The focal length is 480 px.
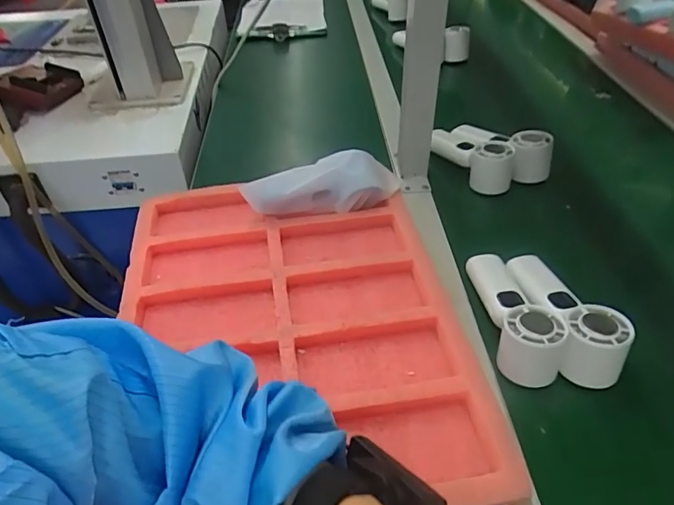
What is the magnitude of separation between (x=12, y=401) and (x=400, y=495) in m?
0.214

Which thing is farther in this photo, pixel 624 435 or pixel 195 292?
pixel 624 435

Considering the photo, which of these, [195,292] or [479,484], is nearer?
[479,484]

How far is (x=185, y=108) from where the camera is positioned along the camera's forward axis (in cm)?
78.7

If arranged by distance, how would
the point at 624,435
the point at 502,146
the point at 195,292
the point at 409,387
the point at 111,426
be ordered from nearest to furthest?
1. the point at 111,426
2. the point at 409,387
3. the point at 195,292
4. the point at 502,146
5. the point at 624,435

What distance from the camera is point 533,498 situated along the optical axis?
35.7 cm

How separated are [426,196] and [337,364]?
313 mm

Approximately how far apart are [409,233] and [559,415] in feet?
1.360

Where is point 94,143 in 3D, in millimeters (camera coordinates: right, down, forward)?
(-376, -169, 729)

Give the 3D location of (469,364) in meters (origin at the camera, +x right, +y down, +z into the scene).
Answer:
(0.118, 0.100, 0.436)

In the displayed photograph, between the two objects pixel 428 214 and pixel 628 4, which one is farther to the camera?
pixel 628 4

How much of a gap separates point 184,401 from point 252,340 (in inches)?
6.82

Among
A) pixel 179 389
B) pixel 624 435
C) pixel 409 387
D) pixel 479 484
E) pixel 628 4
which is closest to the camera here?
pixel 179 389

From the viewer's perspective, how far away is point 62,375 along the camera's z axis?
0.732 ft

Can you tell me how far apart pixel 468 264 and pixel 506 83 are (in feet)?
2.216

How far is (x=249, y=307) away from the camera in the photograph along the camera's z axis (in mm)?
511

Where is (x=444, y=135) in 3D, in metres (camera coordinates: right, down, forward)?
(0.161, -0.176, 0.732)

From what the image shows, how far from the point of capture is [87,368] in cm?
23.2

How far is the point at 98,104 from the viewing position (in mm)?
789

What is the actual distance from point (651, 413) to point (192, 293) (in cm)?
68.8

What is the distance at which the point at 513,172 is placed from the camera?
67.1 centimetres

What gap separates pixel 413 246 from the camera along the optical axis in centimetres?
55.6

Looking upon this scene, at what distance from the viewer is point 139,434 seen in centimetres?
27.0
